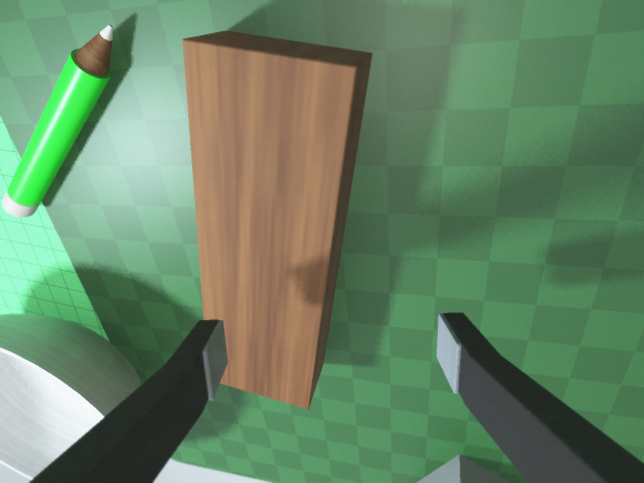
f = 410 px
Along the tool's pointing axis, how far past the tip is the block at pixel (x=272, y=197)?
0.4 inches.
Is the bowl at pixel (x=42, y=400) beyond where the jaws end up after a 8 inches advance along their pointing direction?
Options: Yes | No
No
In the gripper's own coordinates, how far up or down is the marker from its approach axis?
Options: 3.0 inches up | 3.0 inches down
3.0 inches up
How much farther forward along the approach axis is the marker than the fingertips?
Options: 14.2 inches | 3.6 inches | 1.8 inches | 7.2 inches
1.8 inches
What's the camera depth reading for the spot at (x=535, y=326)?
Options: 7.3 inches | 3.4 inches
7.3 inches
